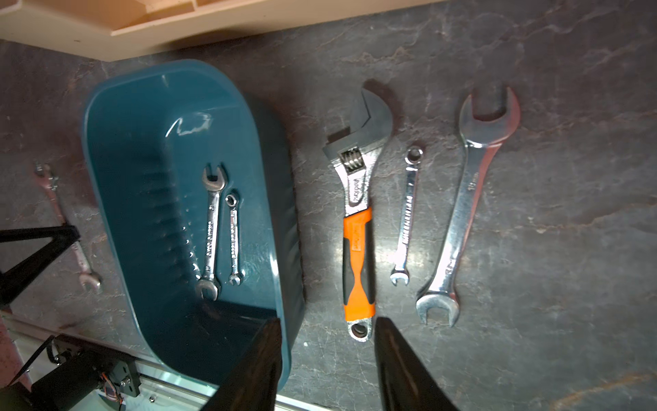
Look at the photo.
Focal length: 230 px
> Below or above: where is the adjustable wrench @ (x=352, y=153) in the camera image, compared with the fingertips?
Above
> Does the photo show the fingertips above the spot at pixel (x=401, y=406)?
Yes
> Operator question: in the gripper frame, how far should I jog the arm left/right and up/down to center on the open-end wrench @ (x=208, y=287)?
5.4 inches left, 4.5 inches down
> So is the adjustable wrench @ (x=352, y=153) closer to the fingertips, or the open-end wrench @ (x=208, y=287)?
The adjustable wrench
